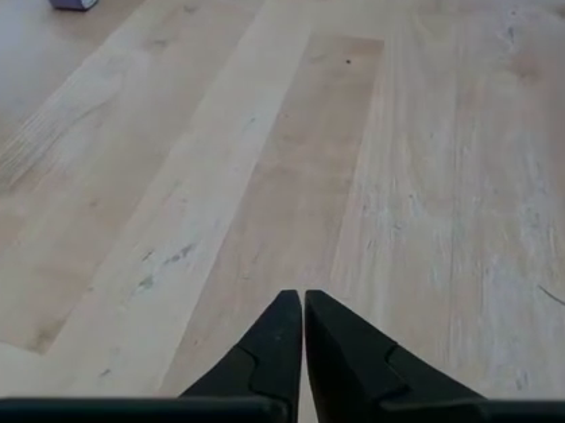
Pixel (x=530, y=55) from pixel (x=22, y=385), distance?
[A] 31.5 centimeters [B] 60.7 centimeters
A

What's the range from the camera to pixel (x=399, y=31)?
[A] 29.8 centimeters [B] 56.1 centimeters [C] 15.8 centimeters
A

How far away does pixel (x=441, y=154) sit from the point where this was shot?
[A] 11.0 centimeters [B] 21.8 centimeters
B

Pixel (x=22, y=385) — depth?
[A] 14.2 centimeters [B] 9.4 centimeters [C] 6.2 centimeters
A

Along the viewing direction, how far away is pixel (x=283, y=274)?
[A] 17.3 centimeters [B] 67.7 centimeters [C] 34.2 centimeters [D] 8.7 centimeters
A

distance camera pixel (x=336, y=82)
[A] 26.0 centimeters [B] 10.0 centimeters [C] 16.1 centimeters
A

What depth does the camera see pixel (x=530, y=55) at?
[A] 83.8 centimeters [B] 146.0 centimeters [C] 48.1 centimeters [D] 27.6 centimeters
D

